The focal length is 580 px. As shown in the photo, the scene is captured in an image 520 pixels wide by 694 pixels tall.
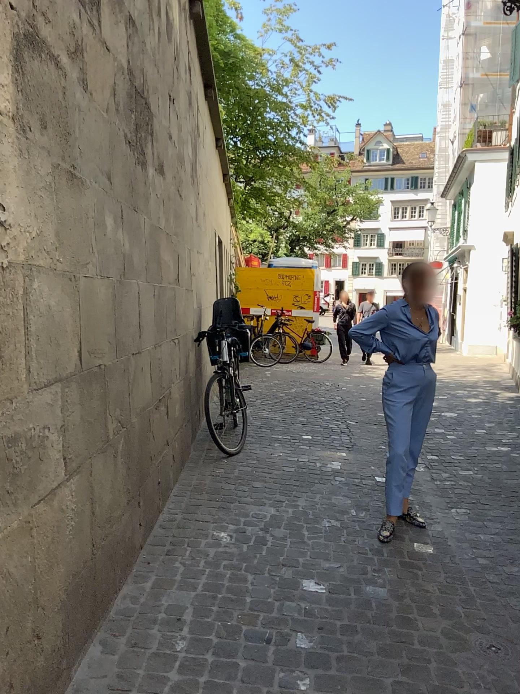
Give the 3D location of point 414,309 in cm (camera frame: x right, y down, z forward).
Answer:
(91, -21, 343)

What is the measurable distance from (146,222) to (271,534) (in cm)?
185

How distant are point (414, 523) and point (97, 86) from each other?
9.44 feet

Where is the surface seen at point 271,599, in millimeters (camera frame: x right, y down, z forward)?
(42, 1104, 2508)

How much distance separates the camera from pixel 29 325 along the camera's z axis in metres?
1.62

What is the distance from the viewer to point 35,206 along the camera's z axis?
65.0 inches

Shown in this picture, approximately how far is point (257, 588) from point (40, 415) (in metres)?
1.41

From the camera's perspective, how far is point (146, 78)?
3230mm

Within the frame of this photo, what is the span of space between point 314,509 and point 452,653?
146 centimetres

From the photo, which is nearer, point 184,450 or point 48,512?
point 48,512

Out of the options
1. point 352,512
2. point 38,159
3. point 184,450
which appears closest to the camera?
point 38,159

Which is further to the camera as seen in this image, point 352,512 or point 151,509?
point 352,512

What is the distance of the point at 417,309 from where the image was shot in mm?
3432

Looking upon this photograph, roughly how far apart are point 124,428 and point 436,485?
2604mm

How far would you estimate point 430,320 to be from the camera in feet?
11.4

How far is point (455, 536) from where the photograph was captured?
11.0ft

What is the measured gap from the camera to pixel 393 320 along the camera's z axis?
3395mm

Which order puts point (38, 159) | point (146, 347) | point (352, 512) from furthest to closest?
point (352, 512), point (146, 347), point (38, 159)

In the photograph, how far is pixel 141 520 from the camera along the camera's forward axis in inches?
117

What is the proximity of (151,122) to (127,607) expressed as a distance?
8.40 feet

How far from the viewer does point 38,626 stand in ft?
5.52

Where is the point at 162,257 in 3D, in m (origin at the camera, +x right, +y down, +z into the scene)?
(-0.62, -0.55, 3.64)
